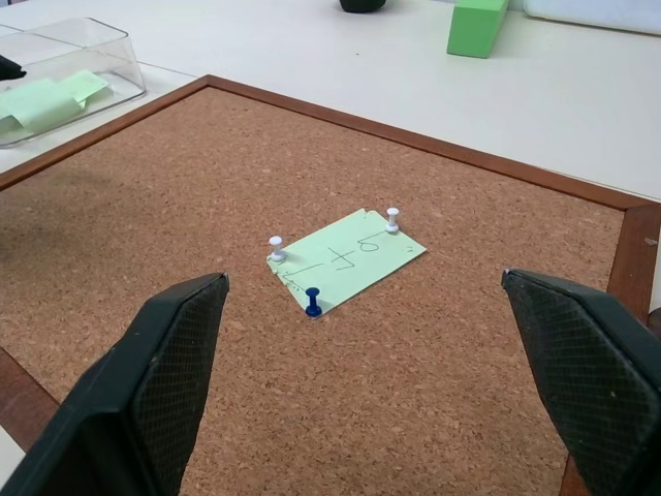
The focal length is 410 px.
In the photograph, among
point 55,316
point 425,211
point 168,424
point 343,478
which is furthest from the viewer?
point 425,211

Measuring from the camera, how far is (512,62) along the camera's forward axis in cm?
44.5

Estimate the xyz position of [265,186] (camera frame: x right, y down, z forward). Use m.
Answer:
(-0.039, -0.042, 0.273)

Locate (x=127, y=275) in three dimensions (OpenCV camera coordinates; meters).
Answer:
(-0.106, 0.014, 0.220)

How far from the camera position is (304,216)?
0.820ft

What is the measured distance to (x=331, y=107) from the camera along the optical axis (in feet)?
1.245

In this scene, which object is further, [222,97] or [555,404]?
[222,97]

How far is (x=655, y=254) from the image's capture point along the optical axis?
0.704 ft

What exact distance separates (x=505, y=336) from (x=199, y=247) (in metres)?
0.166

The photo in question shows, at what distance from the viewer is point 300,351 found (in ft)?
0.601

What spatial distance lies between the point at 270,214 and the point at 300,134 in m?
0.098

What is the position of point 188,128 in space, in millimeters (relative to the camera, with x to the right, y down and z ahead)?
(-111, -99, 333)

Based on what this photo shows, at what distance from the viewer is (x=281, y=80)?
0.429 m

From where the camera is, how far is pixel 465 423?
0.519 feet

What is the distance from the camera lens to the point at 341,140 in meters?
0.312

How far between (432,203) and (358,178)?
0.052m

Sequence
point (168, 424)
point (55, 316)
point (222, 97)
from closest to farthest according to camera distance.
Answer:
point (168, 424), point (55, 316), point (222, 97)

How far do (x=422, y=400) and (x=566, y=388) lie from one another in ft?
0.314

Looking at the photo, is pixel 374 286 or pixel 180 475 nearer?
pixel 180 475

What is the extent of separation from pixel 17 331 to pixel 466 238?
0.778 feet

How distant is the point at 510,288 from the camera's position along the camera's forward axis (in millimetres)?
99

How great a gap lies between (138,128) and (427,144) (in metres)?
0.233
